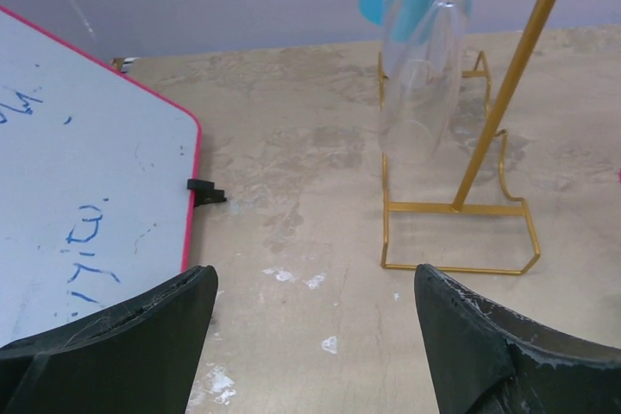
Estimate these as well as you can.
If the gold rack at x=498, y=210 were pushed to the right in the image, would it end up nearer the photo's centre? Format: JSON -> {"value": "no"}
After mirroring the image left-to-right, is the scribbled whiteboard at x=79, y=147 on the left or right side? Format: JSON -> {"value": "right"}
